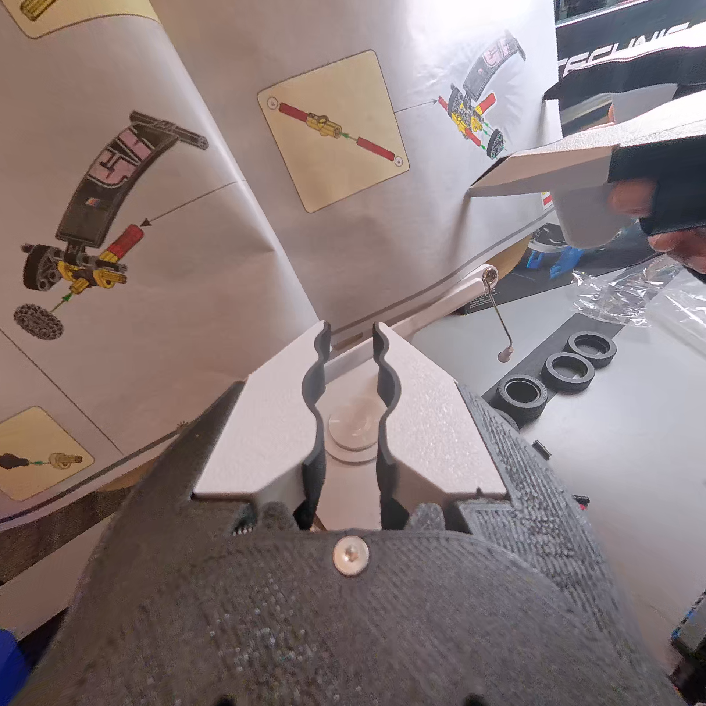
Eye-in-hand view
Q: Camera-to-open instruction booklet located at (236, 61) range?
Options: 7cm | 38cm | 12cm | 22cm
A: 12cm
Q: I want to know how far the spot at pixel (527, 275) is from the camera.
Options: 21cm | 38cm
A: 38cm
Q: Could you tell me how far apart the white holder located at (439, 302) and the open instruction booklet located at (236, 61) really are?
Options: 7cm | 14cm
A: 14cm
Q: Does the spot at pixel (410, 456) or the spot at pixel (26, 497) sit farther from the camera?
Options: the spot at pixel (410, 456) | the spot at pixel (26, 497)
A: the spot at pixel (26, 497)
Q: which one closer to camera, the spot at pixel (218, 231) or the white holder located at (439, 302)?
Options: the spot at pixel (218, 231) | the white holder located at (439, 302)
A: the spot at pixel (218, 231)
Q: Determine whether the spot at pixel (40, 292) is positioned farther from the camera than the spot at pixel (560, 422).
Options: No | Yes
A: No
Q: I want to know how far the spot at pixel (218, 231) is from the spot at pixel (33, 320).
Options: 8cm | 5cm | 13cm | 22cm
A: 8cm
